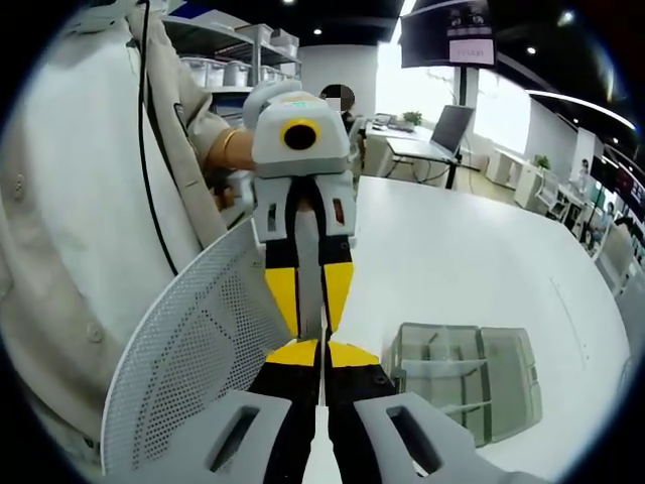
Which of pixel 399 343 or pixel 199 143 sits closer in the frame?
pixel 399 343

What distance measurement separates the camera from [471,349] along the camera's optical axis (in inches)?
8.14

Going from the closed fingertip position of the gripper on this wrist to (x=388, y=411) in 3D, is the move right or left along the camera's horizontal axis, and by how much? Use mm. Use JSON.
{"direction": "right", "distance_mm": 17}

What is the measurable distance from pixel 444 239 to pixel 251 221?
1.384 ft

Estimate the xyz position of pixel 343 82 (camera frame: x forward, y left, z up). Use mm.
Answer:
(3557, -425, 3519)

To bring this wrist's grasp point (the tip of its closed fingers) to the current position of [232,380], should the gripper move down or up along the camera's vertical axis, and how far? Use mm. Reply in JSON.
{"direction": "down", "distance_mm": 72}

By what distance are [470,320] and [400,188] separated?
51.4 cm

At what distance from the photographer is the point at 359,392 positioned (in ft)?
0.20

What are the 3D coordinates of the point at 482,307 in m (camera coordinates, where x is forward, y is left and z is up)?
(0.283, -0.275, -0.104)

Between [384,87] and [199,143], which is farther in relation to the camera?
[384,87]

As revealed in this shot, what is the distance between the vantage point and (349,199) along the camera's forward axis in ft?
0.55

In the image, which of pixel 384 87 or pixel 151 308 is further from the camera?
pixel 384 87

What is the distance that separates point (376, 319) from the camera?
0.29 metres

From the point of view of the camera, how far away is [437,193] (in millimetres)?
658

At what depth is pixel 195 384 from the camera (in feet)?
0.42

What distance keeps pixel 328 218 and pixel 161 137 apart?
0.22 m

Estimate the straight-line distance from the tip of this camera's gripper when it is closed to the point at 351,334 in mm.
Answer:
157

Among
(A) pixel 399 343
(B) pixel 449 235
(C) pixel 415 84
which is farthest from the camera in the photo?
(C) pixel 415 84

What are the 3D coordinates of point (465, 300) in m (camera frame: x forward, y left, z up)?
(0.298, -0.242, -0.093)

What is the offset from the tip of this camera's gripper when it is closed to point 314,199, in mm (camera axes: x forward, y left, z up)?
(52, 11, 102)

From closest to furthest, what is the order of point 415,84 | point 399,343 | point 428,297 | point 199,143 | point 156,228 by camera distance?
1. point 156,228
2. point 399,343
3. point 199,143
4. point 428,297
5. point 415,84

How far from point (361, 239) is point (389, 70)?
4828 millimetres

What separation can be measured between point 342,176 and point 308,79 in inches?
197.49

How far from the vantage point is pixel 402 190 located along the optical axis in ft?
2.17

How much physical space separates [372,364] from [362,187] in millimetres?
645

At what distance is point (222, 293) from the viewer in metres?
0.18

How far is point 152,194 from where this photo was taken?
16.1cm
